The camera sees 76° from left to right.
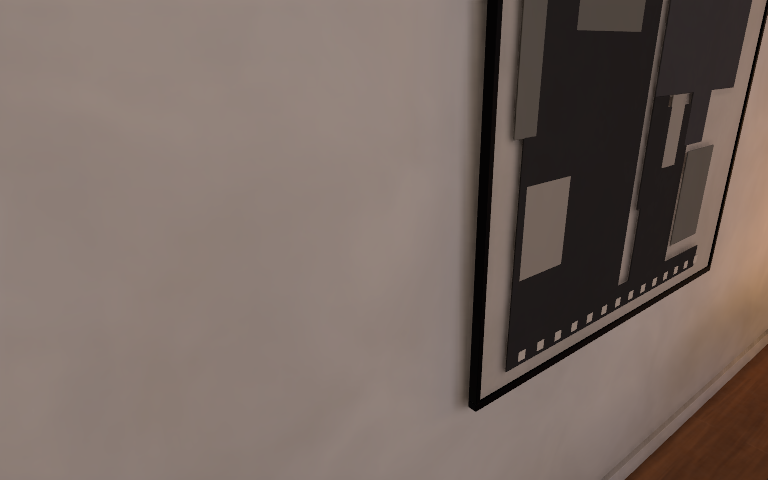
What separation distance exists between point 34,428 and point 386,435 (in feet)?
2.09

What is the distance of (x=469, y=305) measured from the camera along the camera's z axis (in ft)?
3.60

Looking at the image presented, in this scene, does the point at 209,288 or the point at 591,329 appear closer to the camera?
the point at 209,288

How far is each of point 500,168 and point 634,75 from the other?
18.78 inches

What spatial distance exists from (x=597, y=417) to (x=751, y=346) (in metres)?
1.62

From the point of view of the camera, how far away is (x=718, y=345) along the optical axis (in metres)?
2.35

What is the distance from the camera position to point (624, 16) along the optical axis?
1080 mm

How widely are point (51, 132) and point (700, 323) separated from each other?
236.5cm

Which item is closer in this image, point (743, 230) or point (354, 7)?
point (354, 7)

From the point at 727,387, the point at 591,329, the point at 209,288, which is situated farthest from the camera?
the point at 727,387

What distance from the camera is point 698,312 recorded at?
204.9cm

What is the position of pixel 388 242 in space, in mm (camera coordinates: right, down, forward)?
(8, 5, 903)

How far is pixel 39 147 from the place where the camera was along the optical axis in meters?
0.55

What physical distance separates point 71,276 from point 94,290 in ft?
0.10

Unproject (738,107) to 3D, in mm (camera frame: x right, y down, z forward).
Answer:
(1174, -439, 1633)

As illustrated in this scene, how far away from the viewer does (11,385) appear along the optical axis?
59.5 cm

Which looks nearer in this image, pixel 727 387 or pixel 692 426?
pixel 692 426

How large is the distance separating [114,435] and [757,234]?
8.628ft

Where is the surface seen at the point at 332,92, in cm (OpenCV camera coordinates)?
(-7.9, -22.5, 75.3)

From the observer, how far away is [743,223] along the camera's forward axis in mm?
2098

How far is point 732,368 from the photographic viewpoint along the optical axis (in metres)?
2.54

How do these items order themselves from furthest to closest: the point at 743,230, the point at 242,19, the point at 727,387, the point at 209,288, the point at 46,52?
the point at 727,387, the point at 743,230, the point at 209,288, the point at 242,19, the point at 46,52

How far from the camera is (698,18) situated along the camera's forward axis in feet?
4.21
